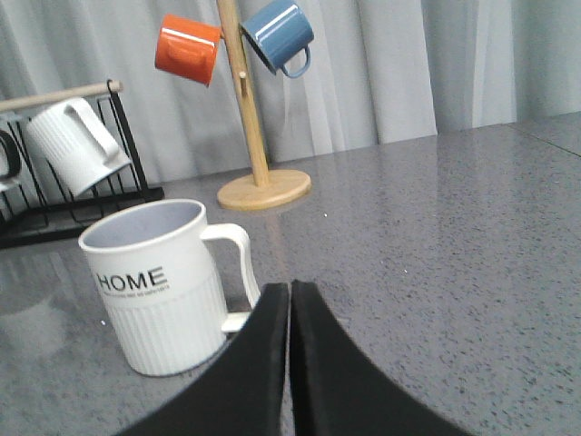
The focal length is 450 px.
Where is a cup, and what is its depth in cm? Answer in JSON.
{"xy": [152, 263], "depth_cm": 27.0}
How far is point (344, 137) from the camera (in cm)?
76.7
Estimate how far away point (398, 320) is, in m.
0.314
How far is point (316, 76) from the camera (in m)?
0.719
